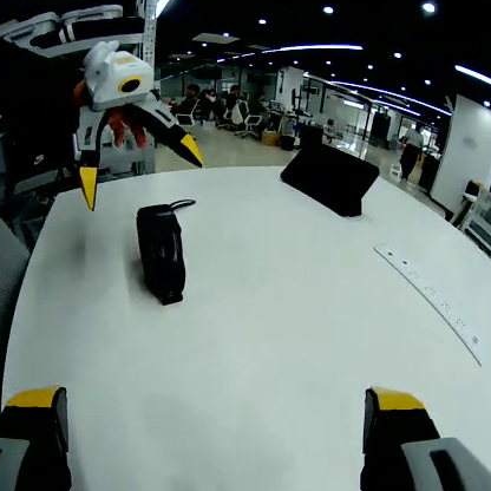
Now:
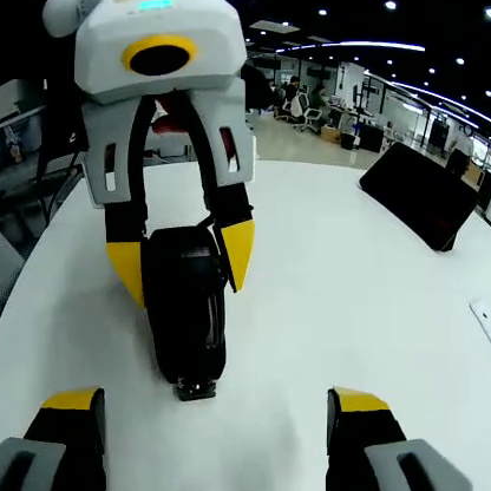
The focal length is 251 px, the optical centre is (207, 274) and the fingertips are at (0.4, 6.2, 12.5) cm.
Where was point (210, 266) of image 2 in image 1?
[173, 219]
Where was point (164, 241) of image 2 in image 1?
[145, 212]
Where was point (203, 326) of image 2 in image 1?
[172, 255]
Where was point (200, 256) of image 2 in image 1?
[166, 215]
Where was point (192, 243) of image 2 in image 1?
[161, 210]
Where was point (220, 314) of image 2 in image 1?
[180, 244]
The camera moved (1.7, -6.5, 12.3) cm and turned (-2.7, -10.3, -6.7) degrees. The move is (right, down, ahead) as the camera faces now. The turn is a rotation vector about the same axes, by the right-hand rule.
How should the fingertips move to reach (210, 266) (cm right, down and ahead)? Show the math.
Same point in image 1: (173, 219)
Lens distortion: small
Without the rotation = (173, 219) rotated by (2.7, 10.3, 6.7) degrees = (225, 206)
Shift in y = 206 - 266 = -60 px
Pixels from centre = 206 - 274 = -68 px
Depth = (focal length × move down - pixels from centre × move ahead) / shift = (251 × (-6.5) - (-68) × 12.3) / (-60) = (-1631.5 - (-836.4)) / (-60) = -795.1 / (-60) = 13.3 cm
Right of the camera = (x - centre x) × depth / focal length = (210 - 207) × 13.3 / 251 = 0.2 cm
Down from the camera = (y - centre y) × depth / focal length = (266 - 274) × 13.3 / 251 = -0.4 cm
Offset = (right, down, depth) - fingertips = (0.2, -0.4, 13.3) - (0.4, 6.2, 12.5) = (-0.2, -6.6, 0.8) cm
Between the fingers? no
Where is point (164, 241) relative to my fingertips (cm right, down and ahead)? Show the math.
Same point in image 1: (145, 212)
Lens distortion: too large to triangulate
Depth ≈ 14.0 cm
Right of the camera = (x - centre x) × depth / focal length = (164 - 207) × 14.0 / 251 = -2.4 cm
Down from the camera = (y - centre y) × depth / focal length = (241 - 274) × 14.0 / 251 = -1.8 cm
Offset = (right, down, depth) - fingertips = (-2.4, -1.8, 14.0) - (0.4, 6.2, 12.5) = (-2.8, -8.0, 1.5) cm
Between the fingers? no
